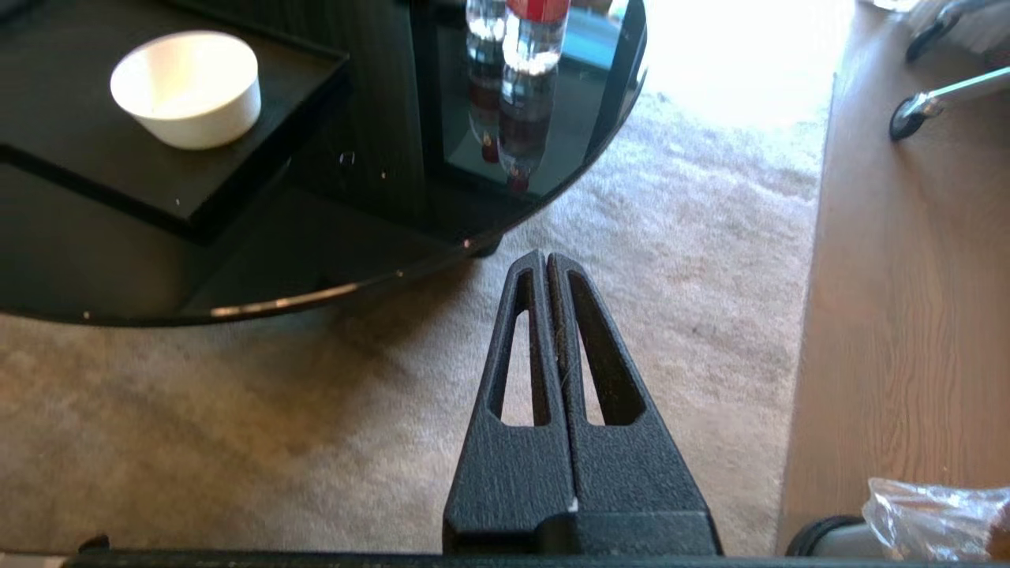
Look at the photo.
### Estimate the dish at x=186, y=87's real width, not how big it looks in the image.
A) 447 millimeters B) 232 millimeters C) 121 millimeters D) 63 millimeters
C)

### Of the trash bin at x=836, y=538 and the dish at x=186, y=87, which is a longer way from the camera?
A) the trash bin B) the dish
A)

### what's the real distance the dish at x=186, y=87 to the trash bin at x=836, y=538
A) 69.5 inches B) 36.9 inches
B)

